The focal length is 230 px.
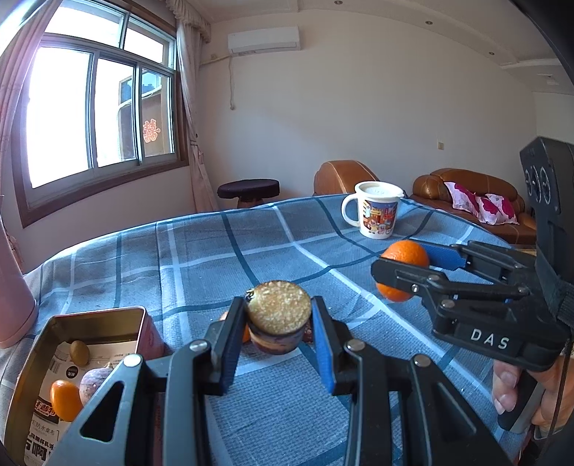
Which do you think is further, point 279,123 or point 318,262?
point 279,123

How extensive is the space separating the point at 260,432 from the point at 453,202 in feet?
8.350

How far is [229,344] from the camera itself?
78 mm

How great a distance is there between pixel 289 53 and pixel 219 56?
79.5cm

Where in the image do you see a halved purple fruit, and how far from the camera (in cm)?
(278, 307), 11.1 cm

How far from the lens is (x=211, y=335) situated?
3.29 inches

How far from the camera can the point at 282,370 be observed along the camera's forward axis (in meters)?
0.171

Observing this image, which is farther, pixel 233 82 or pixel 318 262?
pixel 233 82

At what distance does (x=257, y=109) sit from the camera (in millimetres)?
2218

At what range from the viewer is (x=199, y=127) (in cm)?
228.4

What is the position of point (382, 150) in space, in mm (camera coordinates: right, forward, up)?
(1091, 2293, 952)

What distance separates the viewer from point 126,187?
4.131 ft

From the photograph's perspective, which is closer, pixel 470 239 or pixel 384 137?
pixel 470 239

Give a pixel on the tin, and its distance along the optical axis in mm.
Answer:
[100, 313], 161 mm

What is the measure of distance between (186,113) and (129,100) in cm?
72.5

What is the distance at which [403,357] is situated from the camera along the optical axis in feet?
0.558

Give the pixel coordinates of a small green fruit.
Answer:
(80, 353)

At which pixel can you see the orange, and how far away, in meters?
[407,251], 0.148 meters

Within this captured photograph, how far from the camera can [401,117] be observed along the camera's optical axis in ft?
6.965

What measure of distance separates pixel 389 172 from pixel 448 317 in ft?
8.768

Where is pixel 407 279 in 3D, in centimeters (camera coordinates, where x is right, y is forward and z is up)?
(7.5, 12.3, -2.8)
